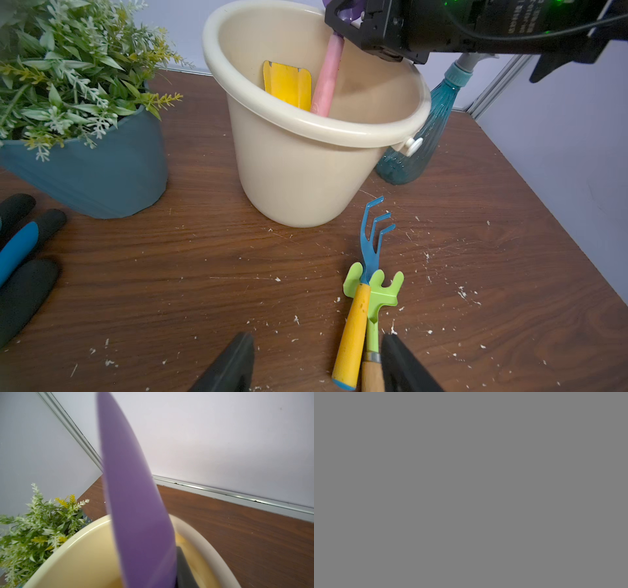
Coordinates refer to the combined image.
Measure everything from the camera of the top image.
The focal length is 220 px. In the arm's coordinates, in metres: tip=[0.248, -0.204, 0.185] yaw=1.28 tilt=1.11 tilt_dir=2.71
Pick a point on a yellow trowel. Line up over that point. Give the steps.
Yellow trowel: pixel (288, 85)
Where the gripper would land: (269, 361)
Offset right in the image ≈ -0.021 m (as if seen from straight overhead; perspective puts the point's pixel right of the landing spot)
Offset up in the image ≈ 0.284 m
Image right, in the arm's axes = (cos(yaw), sin(yaw)) = (cos(1.28), sin(1.28)) = (0.287, 0.958)
Image up, in the arm's axes = (-sin(yaw), cos(yaw)) = (-0.958, 0.287)
Move = offset right · image right + offset up · image up = -0.021 · (0.287, 0.958) + 0.284 · (-0.958, 0.287) = (-0.278, 0.061) m
Target = tip + move = (0.248, -0.204) + (-0.278, 0.061) = (-0.030, -0.143) m
Length of the move = √((-0.278)² + 0.061²) = 0.285 m
Lined up already (within 0.02 m)? 0.285 ≥ 0.02, so no
